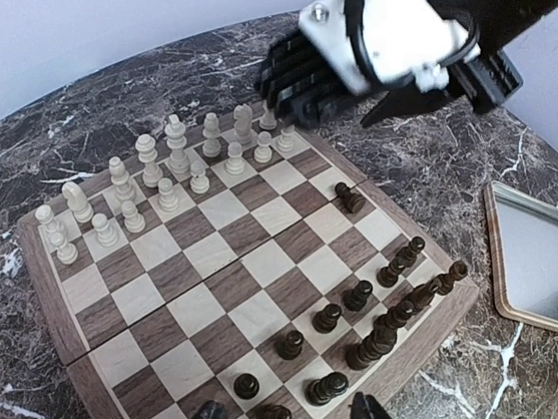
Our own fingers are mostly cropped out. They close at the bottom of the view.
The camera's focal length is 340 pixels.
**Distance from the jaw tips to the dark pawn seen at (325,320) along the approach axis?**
around 10.6cm

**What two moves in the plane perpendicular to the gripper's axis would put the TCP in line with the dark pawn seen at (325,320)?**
right: 2.4cm; down: 4.8cm

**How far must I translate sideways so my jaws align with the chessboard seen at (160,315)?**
left: 8.4cm

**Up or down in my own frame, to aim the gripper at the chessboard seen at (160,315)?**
down

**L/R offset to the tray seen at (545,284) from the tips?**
right: 28.2cm

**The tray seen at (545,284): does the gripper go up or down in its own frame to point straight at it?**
down

